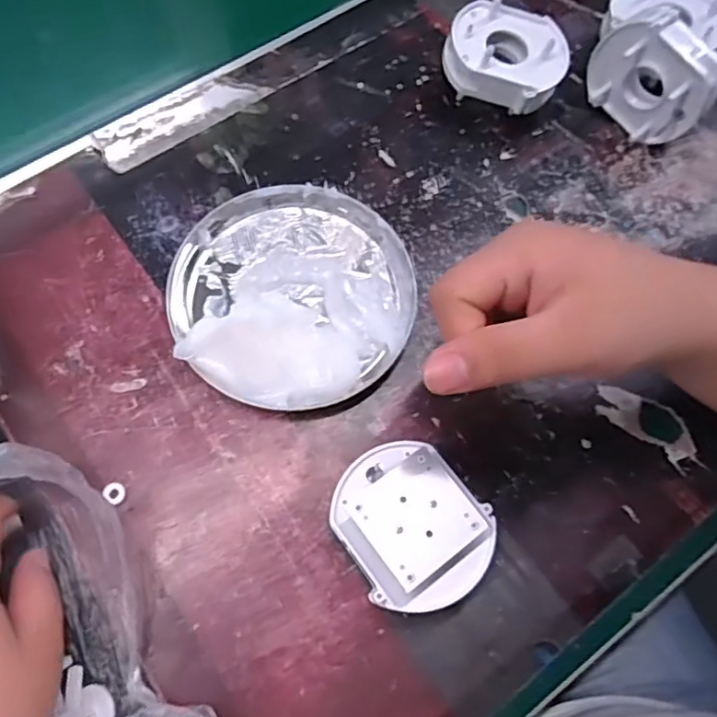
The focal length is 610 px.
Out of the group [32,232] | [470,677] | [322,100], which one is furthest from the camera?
[322,100]

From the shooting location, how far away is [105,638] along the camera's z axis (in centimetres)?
26.4

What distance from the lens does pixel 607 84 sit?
0.378 meters

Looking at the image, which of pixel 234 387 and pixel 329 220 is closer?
pixel 234 387

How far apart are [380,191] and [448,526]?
201 millimetres

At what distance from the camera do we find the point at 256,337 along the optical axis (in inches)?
11.66

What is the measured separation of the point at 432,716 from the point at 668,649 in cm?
28.0

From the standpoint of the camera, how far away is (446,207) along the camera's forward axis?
1.183 ft

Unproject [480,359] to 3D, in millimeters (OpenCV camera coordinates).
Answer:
(41, 0, 210)

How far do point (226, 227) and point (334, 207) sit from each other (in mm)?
63

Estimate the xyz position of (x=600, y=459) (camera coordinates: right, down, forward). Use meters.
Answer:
(0.120, 0.050, 0.310)

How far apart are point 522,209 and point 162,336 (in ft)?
0.711

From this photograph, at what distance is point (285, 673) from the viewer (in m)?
0.268

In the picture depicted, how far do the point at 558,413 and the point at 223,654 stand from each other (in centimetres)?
19.8

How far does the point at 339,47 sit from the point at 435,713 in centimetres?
38.4

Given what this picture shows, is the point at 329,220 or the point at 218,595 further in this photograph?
the point at 329,220

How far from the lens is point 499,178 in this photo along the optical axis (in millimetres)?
368

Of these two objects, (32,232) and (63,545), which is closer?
(63,545)

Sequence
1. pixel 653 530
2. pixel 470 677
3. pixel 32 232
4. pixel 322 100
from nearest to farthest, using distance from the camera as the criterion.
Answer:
1. pixel 470 677
2. pixel 653 530
3. pixel 32 232
4. pixel 322 100

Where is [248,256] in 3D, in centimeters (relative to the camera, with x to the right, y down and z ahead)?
(-6.2, -5.8, 33.9)

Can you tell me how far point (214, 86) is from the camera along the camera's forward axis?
38.2 cm

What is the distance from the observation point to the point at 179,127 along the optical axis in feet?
1.213

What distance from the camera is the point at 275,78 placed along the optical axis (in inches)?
15.16
